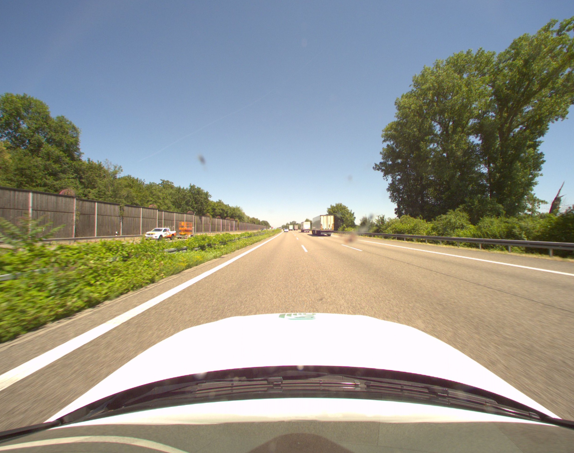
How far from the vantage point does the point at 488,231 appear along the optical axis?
53.0ft

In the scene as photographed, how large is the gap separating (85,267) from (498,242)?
1849 centimetres

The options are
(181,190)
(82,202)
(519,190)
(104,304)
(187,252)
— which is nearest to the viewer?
(104,304)

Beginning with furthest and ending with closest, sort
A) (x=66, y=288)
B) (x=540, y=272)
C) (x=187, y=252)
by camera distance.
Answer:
(x=187, y=252) → (x=540, y=272) → (x=66, y=288)

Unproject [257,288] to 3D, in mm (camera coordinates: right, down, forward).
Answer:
(-744, 1577, 5913)

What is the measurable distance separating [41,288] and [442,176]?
56.6 metres

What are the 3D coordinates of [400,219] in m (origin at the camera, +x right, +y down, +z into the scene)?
(16.09, -0.93, 31.76)

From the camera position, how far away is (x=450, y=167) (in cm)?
4121

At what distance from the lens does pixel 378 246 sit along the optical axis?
17618 millimetres

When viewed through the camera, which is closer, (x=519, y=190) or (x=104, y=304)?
(x=104, y=304)

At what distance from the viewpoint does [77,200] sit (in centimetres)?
2893

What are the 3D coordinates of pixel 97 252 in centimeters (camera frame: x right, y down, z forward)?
(-517, 71, 643)

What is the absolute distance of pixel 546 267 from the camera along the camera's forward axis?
7675 mm

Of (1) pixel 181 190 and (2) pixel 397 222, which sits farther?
(1) pixel 181 190

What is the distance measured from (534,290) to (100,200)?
49.0 metres

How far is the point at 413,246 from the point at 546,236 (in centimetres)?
720

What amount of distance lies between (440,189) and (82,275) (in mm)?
63648

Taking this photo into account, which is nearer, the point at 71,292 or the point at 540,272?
the point at 71,292

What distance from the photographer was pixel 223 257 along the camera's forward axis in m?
12.4

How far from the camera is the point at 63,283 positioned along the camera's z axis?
4542mm

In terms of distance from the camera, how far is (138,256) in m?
7.45

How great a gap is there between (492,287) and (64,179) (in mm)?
52332

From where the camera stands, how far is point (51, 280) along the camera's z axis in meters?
4.33
